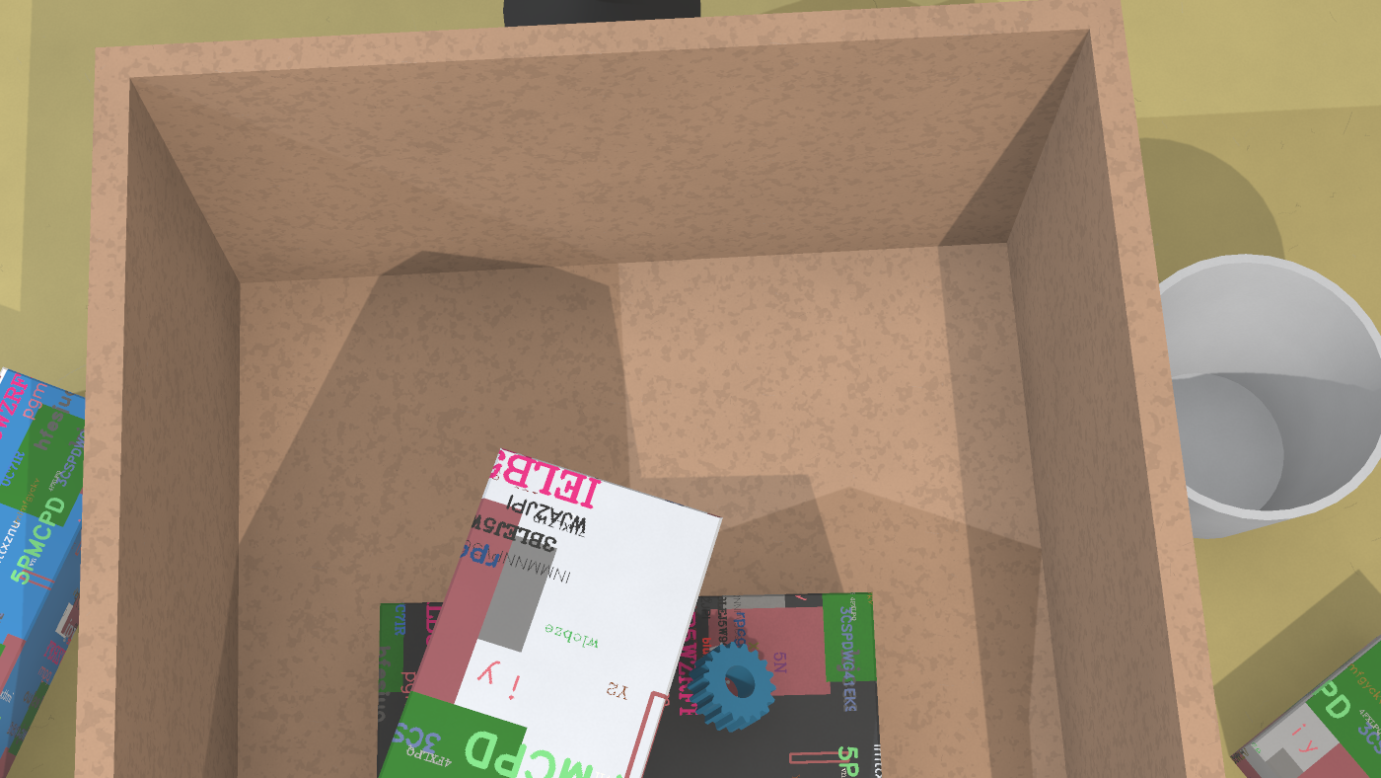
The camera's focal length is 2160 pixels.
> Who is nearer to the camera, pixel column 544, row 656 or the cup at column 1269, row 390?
Pixel column 544, row 656 is closer to the camera.
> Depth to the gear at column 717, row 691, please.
It's roughly 655 mm from the lens.
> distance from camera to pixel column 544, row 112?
665 mm, roughly.
